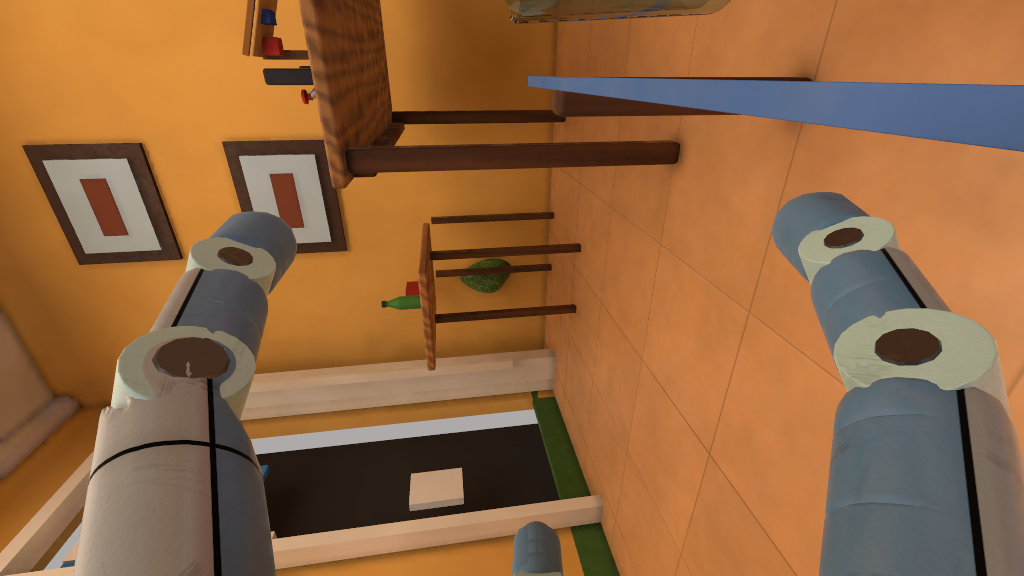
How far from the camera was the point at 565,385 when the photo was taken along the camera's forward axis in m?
2.21

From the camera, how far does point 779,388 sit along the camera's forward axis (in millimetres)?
735

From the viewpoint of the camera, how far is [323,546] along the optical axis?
1580mm

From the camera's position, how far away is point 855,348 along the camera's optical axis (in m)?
0.07

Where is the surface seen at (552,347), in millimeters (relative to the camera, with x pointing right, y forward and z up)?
(230, 2450, -337)

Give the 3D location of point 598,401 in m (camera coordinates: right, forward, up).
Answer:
(0.340, 1.700, -0.446)

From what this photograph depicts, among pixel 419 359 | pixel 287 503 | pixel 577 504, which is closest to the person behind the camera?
pixel 577 504

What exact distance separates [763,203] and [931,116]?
28.77 inches

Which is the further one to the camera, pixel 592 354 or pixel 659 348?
pixel 592 354

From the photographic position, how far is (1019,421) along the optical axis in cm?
42.2

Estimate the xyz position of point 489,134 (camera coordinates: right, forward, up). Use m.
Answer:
(-0.108, 2.078, 0.738)

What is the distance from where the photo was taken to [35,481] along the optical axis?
194.8 cm

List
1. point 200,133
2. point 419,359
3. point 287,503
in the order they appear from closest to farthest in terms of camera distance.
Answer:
point 200,133, point 287,503, point 419,359

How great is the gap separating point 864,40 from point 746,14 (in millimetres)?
264

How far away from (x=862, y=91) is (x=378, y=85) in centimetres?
157.4

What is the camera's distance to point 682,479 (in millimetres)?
1084

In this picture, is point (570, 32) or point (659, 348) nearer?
point (659, 348)

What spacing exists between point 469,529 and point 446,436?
2.809 ft

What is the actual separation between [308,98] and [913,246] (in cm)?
166.3

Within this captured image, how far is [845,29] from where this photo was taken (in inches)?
22.61

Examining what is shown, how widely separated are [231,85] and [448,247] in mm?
1164

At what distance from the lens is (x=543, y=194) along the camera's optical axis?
7.376ft

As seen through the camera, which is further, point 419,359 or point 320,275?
point 419,359
